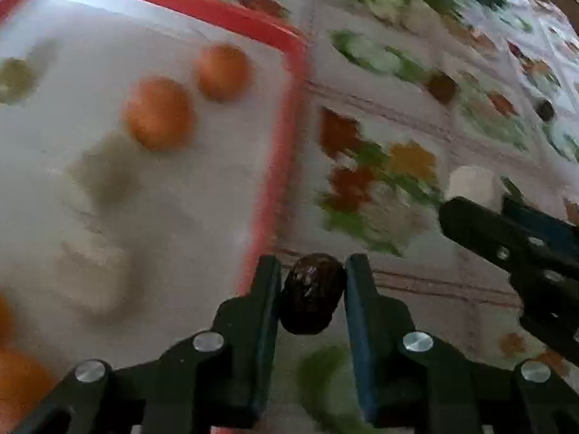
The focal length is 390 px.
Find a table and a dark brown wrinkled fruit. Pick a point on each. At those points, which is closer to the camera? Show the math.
Table: pixel (444, 294), depth: about 20.8 cm
Dark brown wrinkled fruit: pixel (312, 292), depth: about 11.1 cm
Comparison: 11.1 < 20.8
Closer: dark brown wrinkled fruit
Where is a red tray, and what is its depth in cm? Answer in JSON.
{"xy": [282, 134], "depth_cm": 19.4}
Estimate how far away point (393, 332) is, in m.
0.083
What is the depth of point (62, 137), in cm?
17.3
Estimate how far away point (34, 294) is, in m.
0.130
